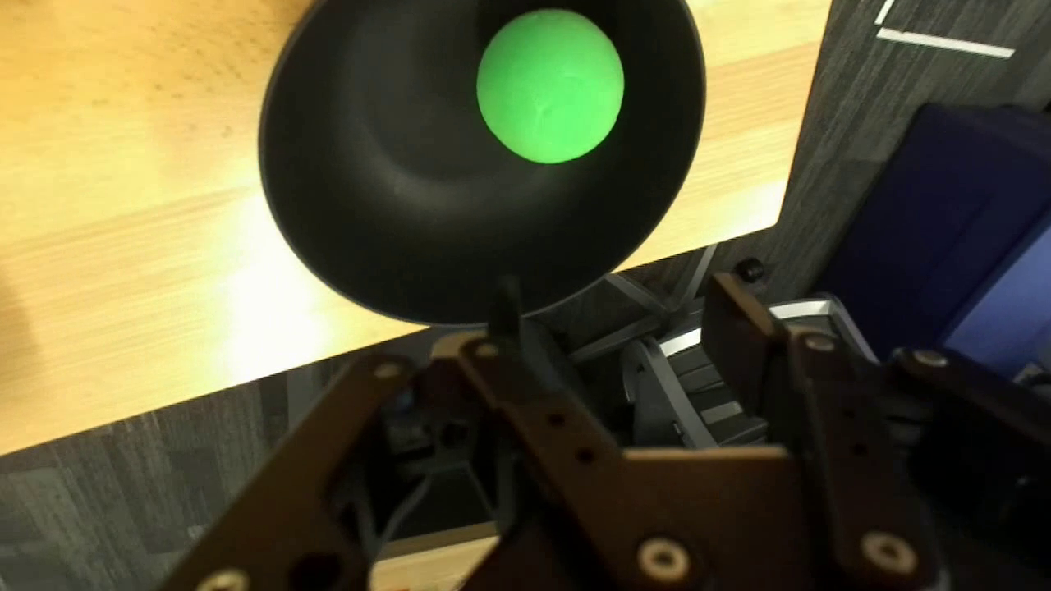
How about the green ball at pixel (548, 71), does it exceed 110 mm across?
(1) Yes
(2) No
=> (2) No
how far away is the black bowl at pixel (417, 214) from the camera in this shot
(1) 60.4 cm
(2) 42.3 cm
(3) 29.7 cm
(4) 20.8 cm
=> (3) 29.7 cm
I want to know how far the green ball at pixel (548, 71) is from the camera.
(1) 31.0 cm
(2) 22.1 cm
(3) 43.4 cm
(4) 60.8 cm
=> (2) 22.1 cm
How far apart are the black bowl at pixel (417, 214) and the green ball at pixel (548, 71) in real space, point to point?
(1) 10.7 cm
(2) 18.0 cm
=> (1) 10.7 cm
